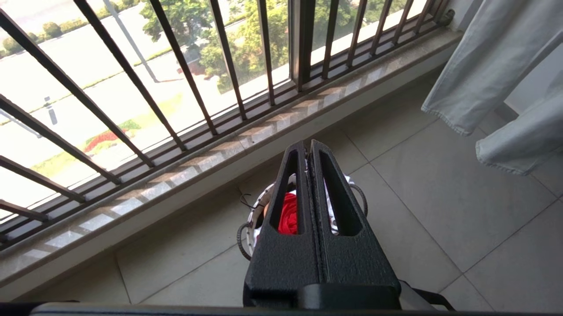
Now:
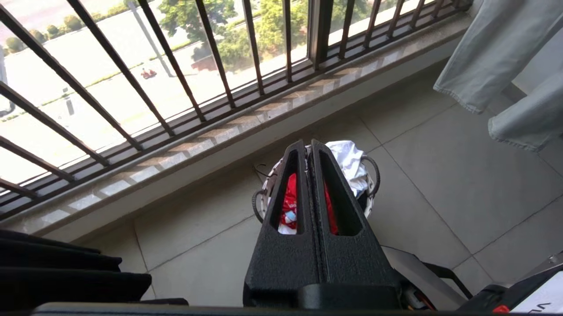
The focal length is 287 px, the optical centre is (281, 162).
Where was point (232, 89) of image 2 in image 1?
[212, 115]
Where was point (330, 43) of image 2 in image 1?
[312, 62]
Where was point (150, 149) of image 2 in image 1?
[129, 182]
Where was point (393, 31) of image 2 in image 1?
[375, 48]
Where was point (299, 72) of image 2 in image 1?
[282, 94]
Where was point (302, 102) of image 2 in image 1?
[287, 125]
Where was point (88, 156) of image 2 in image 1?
[59, 194]
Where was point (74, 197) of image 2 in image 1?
[49, 236]
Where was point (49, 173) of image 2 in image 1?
[16, 214]
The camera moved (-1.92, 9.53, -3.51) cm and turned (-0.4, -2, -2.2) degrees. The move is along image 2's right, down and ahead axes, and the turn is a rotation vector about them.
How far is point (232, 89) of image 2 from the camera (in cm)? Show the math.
Match in image 1: (212, 115)
Lens distortion: small
Corrected for the turn = (212, 115) rotated by (0.4, 2, 2.2) degrees = (224, 111)
Shift in y = 111 - 89 = 22 px
Pixels from centre = 111 - 162 = -51 px
Depth = (focal length * move down - pixels from centre * move ahead) / shift = (287 * 9.53 - (-51) * (-3.51)) / 22 = (2735.11 - 179.01) / 22 = 2556.1 / 22 = 116.2 cm
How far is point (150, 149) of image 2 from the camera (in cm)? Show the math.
Match in image 1: (129, 182)
Lens distortion: small
Corrected for the turn = (129, 182) rotated by (0.4, 2, 2.2) degrees = (141, 174)
Shift in y = 174 - 149 = 25 px
Pixels from centre = 174 - 162 = 12 px
Depth = (focal length * move down - pixels from centre * move ahead) / shift = (287 * 9.53 - 12 * (-3.51)) / 25 = (2735.11 - (-42.12)) / 25 = 2777.23 / 25 = 111.1 cm
